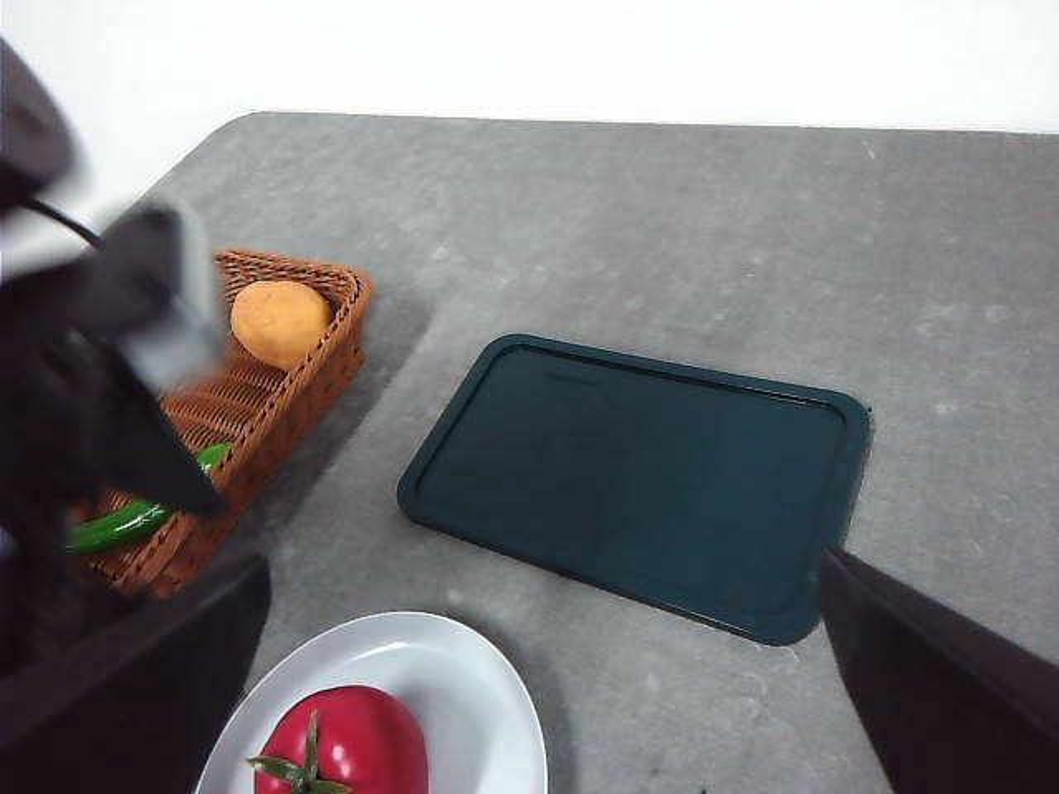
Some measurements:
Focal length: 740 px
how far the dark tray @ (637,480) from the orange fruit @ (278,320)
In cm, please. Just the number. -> 28
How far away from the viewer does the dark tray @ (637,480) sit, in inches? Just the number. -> 18
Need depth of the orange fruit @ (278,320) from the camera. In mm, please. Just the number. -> 540
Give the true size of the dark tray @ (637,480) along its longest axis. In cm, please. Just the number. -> 27
